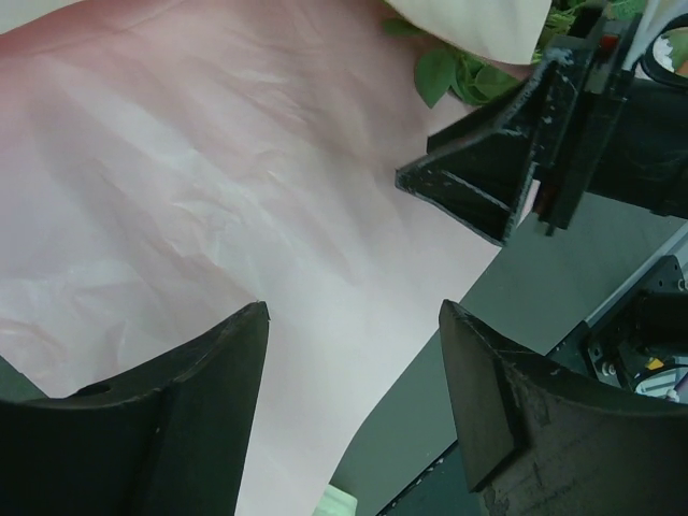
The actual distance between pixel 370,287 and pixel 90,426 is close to twenty-four centimetres.
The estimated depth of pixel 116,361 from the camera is nineteen centimetres.
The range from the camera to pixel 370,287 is twenty-eight centimetres.
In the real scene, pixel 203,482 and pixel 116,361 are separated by twelve centimetres, point to point.
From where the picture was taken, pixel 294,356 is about twenty-five centimetres away.
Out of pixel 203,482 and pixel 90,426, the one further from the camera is pixel 203,482.
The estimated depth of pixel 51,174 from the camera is nineteen centimetres.
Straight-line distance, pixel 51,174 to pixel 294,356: sixteen centimetres.
